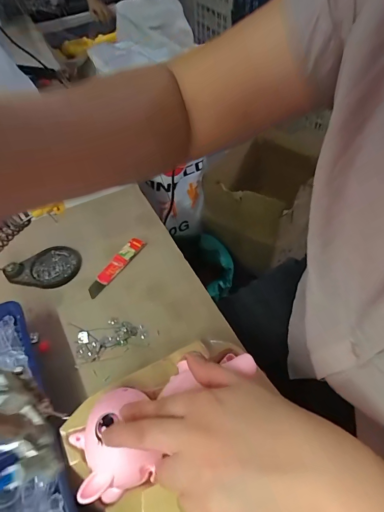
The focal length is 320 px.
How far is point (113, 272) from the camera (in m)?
0.432
